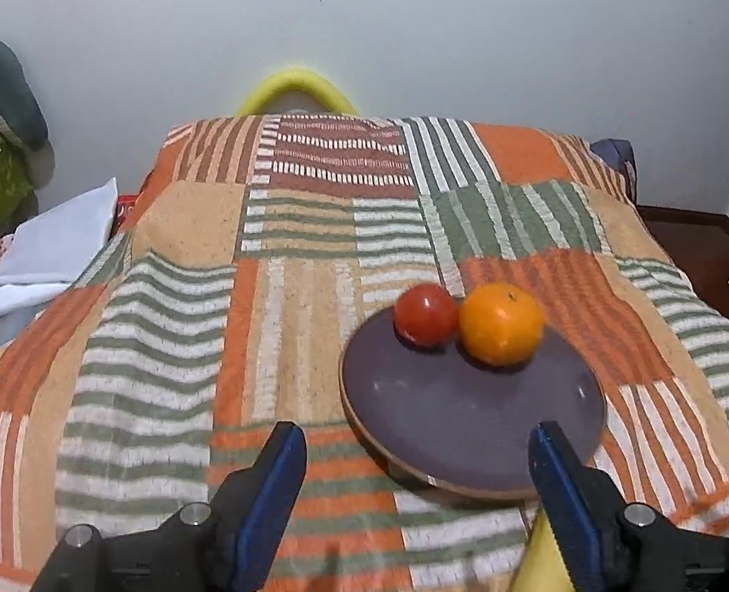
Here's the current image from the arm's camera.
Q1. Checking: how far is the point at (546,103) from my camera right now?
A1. Approx. 127.1 cm.

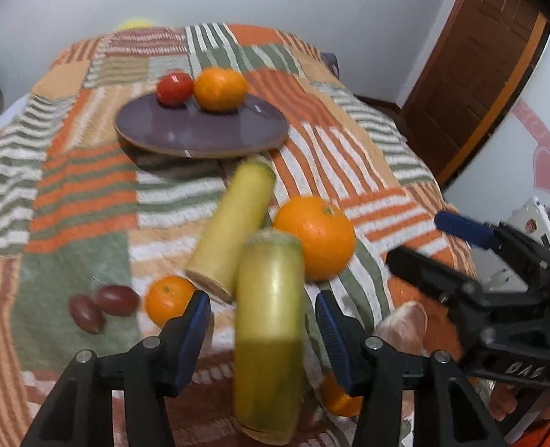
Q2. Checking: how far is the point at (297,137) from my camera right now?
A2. Approx. 26.3 cm.

